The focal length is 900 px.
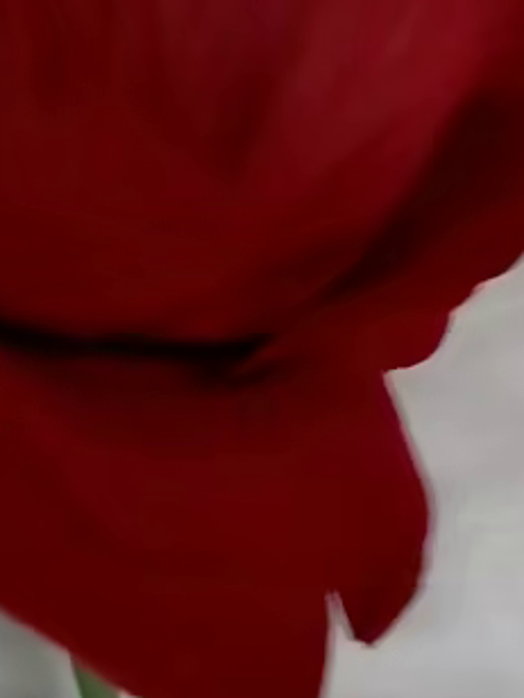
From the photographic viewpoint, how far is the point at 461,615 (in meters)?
0.124

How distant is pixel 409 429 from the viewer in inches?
4.60

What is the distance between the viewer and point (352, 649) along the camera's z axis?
0.123 metres

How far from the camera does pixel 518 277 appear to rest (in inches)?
4.50

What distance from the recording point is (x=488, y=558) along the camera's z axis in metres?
0.123

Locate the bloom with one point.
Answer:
(164, 130)

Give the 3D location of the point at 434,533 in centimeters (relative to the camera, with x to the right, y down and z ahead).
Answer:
(2.3, 2.5, 12.1)

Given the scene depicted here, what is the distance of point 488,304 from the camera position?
115mm

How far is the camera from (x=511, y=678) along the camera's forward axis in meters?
0.128

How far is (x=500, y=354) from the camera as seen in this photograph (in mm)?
116
